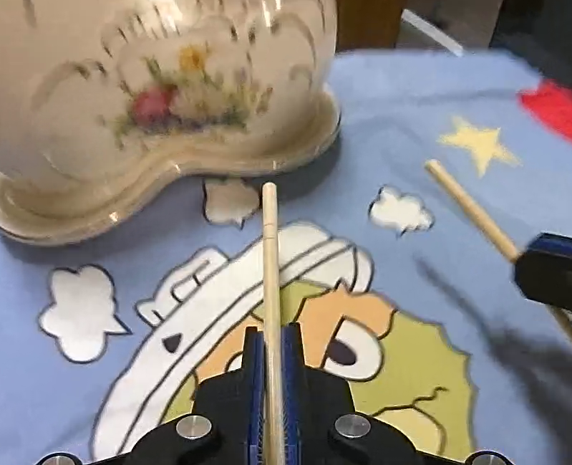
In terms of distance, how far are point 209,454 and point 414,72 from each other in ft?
0.944

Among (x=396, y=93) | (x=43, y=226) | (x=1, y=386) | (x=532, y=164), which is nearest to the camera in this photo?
(x=1, y=386)

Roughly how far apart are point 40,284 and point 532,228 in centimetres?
24.3

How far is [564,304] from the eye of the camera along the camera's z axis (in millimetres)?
117

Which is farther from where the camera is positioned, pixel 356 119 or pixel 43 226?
pixel 356 119

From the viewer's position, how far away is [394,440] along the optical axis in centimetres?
7.4

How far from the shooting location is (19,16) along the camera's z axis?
10.2 cm

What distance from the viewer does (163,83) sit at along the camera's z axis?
152mm

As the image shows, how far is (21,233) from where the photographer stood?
0.165 meters

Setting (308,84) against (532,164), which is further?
(532,164)

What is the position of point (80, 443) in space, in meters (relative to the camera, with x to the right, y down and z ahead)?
(-0.074, 0.076, 0.134)

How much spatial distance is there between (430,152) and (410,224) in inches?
2.26

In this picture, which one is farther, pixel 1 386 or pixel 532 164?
pixel 532 164

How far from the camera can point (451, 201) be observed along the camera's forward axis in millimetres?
220

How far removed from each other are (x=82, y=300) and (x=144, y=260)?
3.3 cm

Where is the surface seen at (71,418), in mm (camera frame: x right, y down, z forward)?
(-79, 69, 140)

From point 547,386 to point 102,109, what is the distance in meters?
0.205

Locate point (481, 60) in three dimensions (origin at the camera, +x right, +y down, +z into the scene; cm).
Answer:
(16.2, -14.2, 32.0)

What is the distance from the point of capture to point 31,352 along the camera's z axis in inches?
6.07

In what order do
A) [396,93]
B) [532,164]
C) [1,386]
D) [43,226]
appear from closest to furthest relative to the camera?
[1,386] < [43,226] < [532,164] < [396,93]

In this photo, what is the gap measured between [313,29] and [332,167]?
85mm

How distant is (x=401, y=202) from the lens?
21.8 centimetres

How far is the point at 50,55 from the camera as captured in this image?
0.375ft
